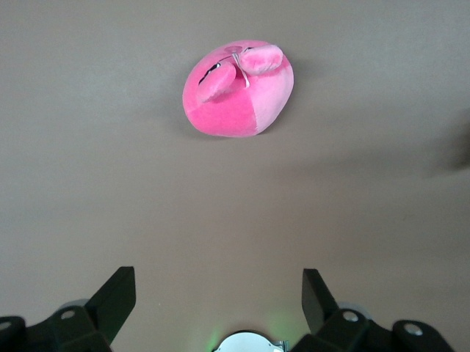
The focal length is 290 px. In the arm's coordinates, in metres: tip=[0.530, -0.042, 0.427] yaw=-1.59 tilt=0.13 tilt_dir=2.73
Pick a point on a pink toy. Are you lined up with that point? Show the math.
Pink toy: at (239, 87)
Where the gripper would land: (241, 168)
Offset right in the picture ≈ 0.003 m
Offset up in the picture ≈ 0.136 m
Picture right, in the arm's axes = (cos(yaw), sin(yaw)) = (cos(-1.59), sin(-1.59)) = (-0.019, -1.000)
Picture up, in the arm's axes = (-sin(yaw), cos(yaw)) = (1.000, -0.019)
Move = offset right × picture right + offset up × picture up = 0.003 × (-0.019, -1.000) + 0.136 × (1.000, -0.019) = (0.136, -0.006) m
Target = tip + move = (0.530, -0.042) + (0.136, -0.006) = (0.666, -0.048) m
Length of the move = √(0.136² + (-0.006)²) = 0.136 m
Lined up (within 0.02 m)? 0.136 ≥ 0.02, so no
